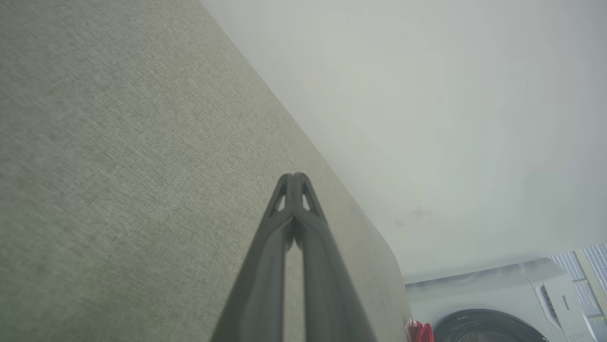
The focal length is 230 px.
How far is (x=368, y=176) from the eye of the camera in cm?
78.4

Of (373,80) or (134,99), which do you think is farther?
(373,80)

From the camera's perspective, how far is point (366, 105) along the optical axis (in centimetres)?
63.7

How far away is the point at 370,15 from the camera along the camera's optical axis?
510 mm

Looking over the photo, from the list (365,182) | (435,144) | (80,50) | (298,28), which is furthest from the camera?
(365,182)

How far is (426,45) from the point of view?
21.01 inches

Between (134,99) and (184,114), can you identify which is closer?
(134,99)

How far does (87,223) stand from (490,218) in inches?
44.03

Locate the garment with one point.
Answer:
(419, 331)

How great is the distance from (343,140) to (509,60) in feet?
1.458

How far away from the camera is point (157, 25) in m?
0.238

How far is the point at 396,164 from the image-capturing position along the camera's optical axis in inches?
29.35

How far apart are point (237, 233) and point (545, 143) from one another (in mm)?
889

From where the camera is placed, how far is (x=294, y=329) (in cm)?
22.6

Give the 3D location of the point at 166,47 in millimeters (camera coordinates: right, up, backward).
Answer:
(-138, 116, -234)

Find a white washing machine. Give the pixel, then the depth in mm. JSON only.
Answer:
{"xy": [503, 313], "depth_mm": 895}

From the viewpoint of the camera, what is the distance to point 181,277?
15.8 cm

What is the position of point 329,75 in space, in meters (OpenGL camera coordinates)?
(0.073, 0.222, -0.597)

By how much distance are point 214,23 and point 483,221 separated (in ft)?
3.495
